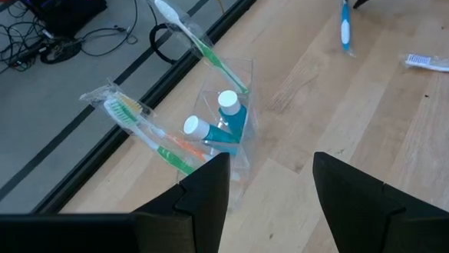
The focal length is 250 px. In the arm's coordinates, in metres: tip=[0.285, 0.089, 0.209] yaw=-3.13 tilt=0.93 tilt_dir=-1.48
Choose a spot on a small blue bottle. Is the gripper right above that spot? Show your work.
Small blue bottle: at (232, 111)
Where the gripper would land: (277, 233)
Gap right in the image ≈ -0.042 m
Gap up in the image ≈ 0.116 m
Image right, in the arm's axes = (cos(yaw), sin(yaw)) = (cos(-3.13), sin(-3.13)) = (-1.000, -0.012)
Image up, in the arm's axes = (-sin(yaw), cos(yaw)) = (0.012, -1.000)
Move = gap right · image right + gap up · image up = -0.042 · (-1.000, -0.012) + 0.116 · (0.012, -1.000) = (0.043, -0.115) m
New position = tip + move = (0.285, 0.089) + (0.043, -0.115) = (0.328, -0.026) m
Distance to move = √(0.043² + (-0.115)²) = 0.123 m
Lined up (within 0.02 m)? 0.123 ≥ 0.02, so no
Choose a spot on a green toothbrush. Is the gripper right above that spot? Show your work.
Green toothbrush: at (120, 113)
Where the gripper would land: (277, 233)
Gap right in the image ≈ -0.114 m
Gap up in the image ≈ 0.063 m
Image right, in the arm's axes = (cos(yaw), sin(yaw)) = (cos(-3.13), sin(-3.13)) = (-1.000, -0.012)
Image up, in the arm's axes = (-sin(yaw), cos(yaw)) = (0.012, -1.000)
Move = gap right · image right + gap up · image up = -0.114 · (-1.000, -0.012) + 0.063 · (0.012, -1.000) = (0.115, -0.062) m
New position = tip + move = (0.285, 0.089) + (0.115, -0.062) = (0.400, 0.027) m
Distance to move = √(0.115² + (-0.062)²) = 0.131 m
Lined up (within 0.02 m)? 0.131 ≥ 0.02, so no
